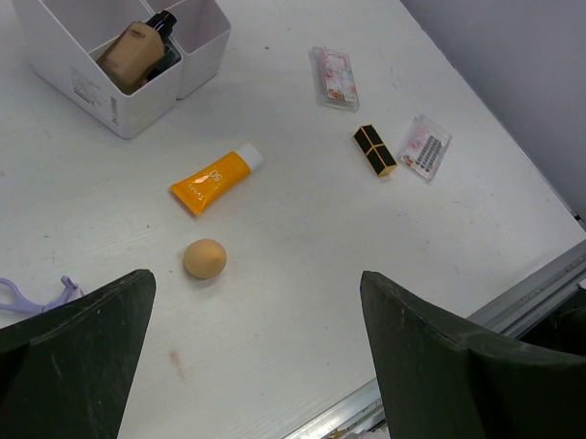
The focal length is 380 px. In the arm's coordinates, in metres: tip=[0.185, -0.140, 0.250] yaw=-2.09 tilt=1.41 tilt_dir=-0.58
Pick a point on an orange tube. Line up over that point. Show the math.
Orange tube: pixel (215, 181)
Going straight down, the gripper lands at: (178, 375)
Offset right in the image ~ 0.013 m
Offset up in the image ~ 0.205 m
Image right, in the arm's axes = (cos(yaw), sin(yaw)) = (cos(-2.09), sin(-2.09)) = (-0.496, -0.868)
Image up, in the arm's axes = (-sin(yaw), cos(yaw)) = (0.868, -0.496)
Move = offset right * image right + offset up * image up = 0.013 * (-0.496, -0.868) + 0.205 * (0.868, -0.496) = (0.171, -0.113) m
New position = tip + move = (0.185, -0.140) + (0.171, -0.113) = (0.356, -0.253) m
Length of the move = sqrt(0.171**2 + (-0.113)**2) = 0.205 m
Lined up to begin with (within 0.02 m)? 0.205 >= 0.02, so no
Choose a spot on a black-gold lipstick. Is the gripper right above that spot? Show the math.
Black-gold lipstick: pixel (374, 151)
Going straight down, the gripper lands at: (178, 375)
Offset right in the image ~ 0.229 m
Offset up in the image ~ 0.305 m
Image right, in the arm's axes = (cos(yaw), sin(yaw)) = (cos(-2.09), sin(-2.09)) = (-0.496, -0.868)
Image up, in the arm's axes = (-sin(yaw), cos(yaw)) = (0.868, -0.496)
Move = offset right * image right + offset up * image up = 0.229 * (-0.496, -0.868) + 0.305 * (0.868, -0.496) = (0.151, -0.350) m
New position = tip + move = (0.185, -0.140) + (0.151, -0.350) = (0.336, -0.490) m
Length of the move = sqrt(0.151**2 + (-0.350)**2) = 0.381 m
Lined up (within 0.02 m)? 0.381 >= 0.02, so no
